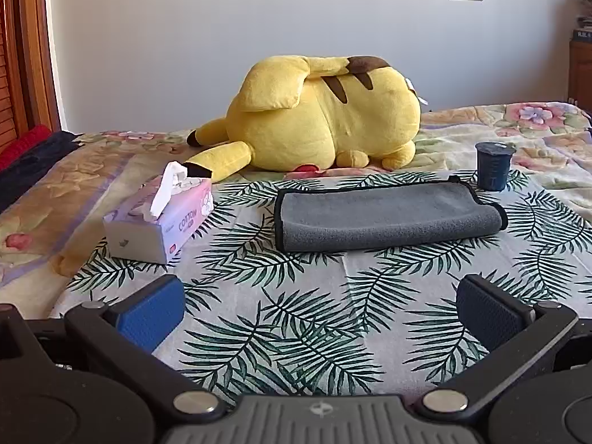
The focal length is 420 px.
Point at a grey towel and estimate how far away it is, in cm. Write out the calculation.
Pixel: (385, 216)
Endpoints: (275, 224), (503, 210)
Span in the image = √((503 - 275)² + (224 - 210)²) = 228 px
Actual span ≈ 28.0 cm
Depth = focal length · actual span / span in the image = 420 · 28.0 / 228 = 51.6 cm
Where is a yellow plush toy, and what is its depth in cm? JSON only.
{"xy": [326, 118], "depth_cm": 77.9}
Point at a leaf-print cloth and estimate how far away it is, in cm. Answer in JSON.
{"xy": [296, 326], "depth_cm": 35.9}
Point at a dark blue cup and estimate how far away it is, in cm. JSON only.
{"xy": [493, 167], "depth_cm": 61.6}
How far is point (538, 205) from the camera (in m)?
0.572
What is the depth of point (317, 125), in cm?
76.8
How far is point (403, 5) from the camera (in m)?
1.648
